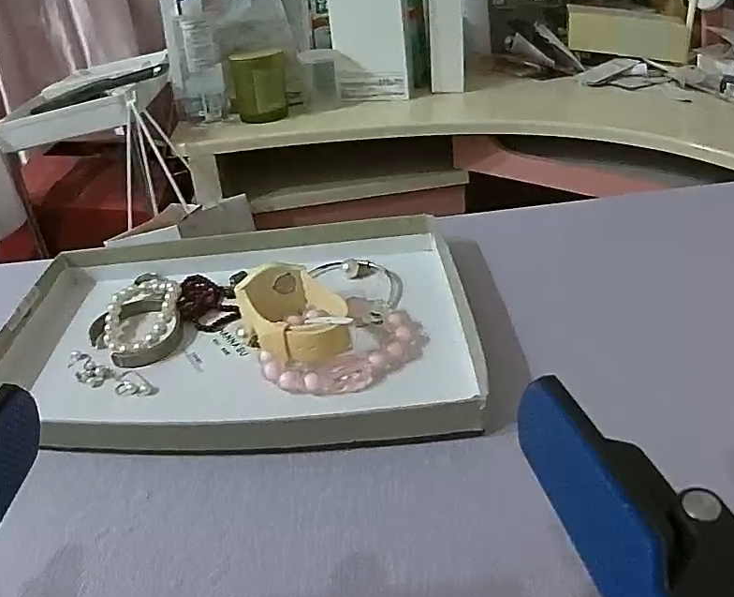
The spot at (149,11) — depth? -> 0.936 m
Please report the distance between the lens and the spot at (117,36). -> 0.916 m
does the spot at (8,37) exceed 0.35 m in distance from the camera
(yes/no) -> yes
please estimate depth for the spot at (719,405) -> 0.273 m
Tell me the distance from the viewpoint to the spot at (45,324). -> 0.377 m
